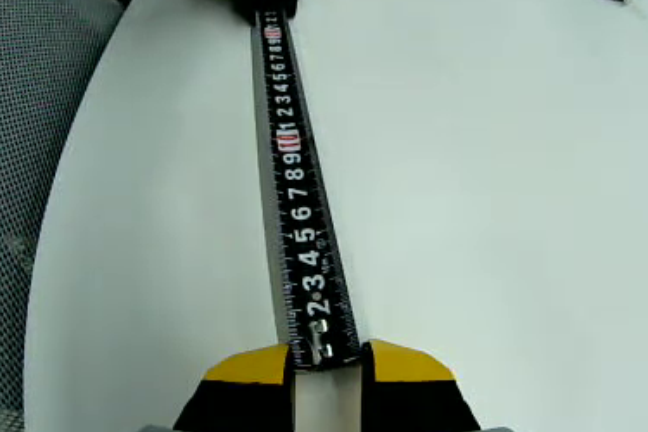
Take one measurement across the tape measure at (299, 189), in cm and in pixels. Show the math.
Actual size ≈ 2.7 cm
Edge pixels: (264, 197), (323, 184)
Size in the image = √((323 − 264)² + (197 − 184)²) = 60 px
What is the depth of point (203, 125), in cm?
19.6
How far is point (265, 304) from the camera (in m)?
0.138
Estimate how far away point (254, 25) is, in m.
0.248
